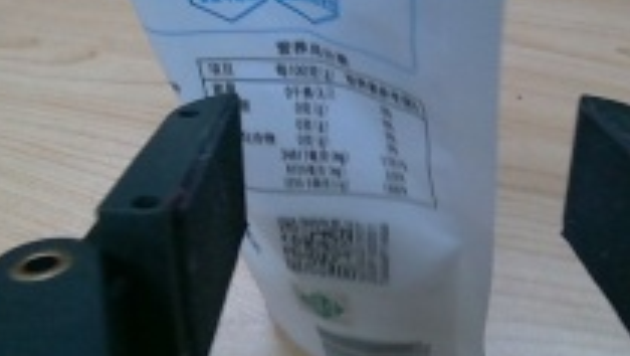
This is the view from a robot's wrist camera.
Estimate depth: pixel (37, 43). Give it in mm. 304mm
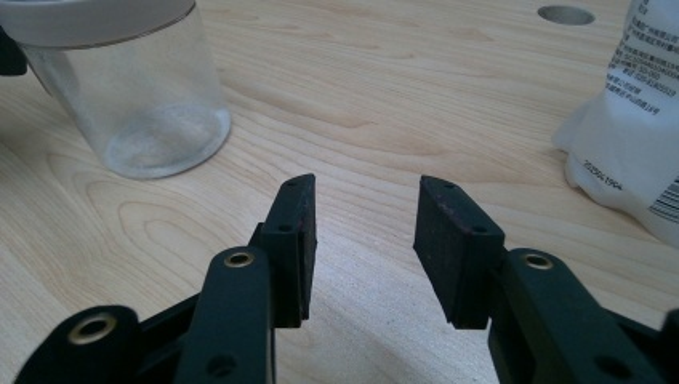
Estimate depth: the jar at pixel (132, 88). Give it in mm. 158mm
